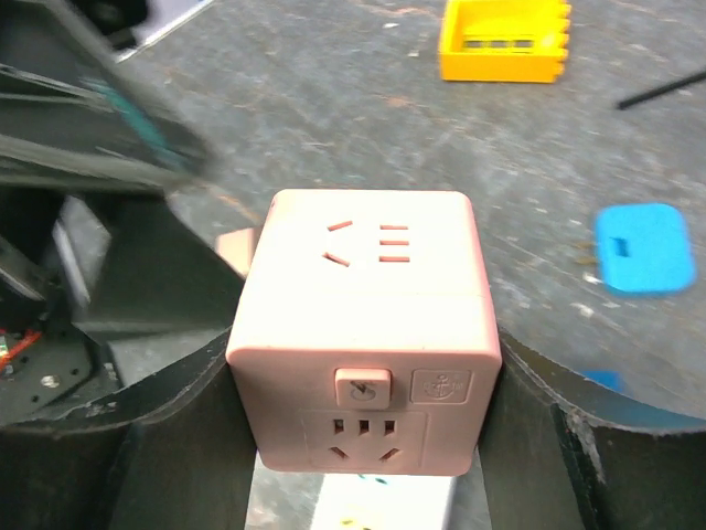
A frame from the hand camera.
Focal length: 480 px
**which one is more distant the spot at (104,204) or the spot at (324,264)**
The spot at (104,204)

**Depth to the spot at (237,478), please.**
10.9 cm

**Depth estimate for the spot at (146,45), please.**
55.5 cm

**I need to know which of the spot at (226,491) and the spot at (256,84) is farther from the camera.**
The spot at (256,84)

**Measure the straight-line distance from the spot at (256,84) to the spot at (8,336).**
33.0 cm

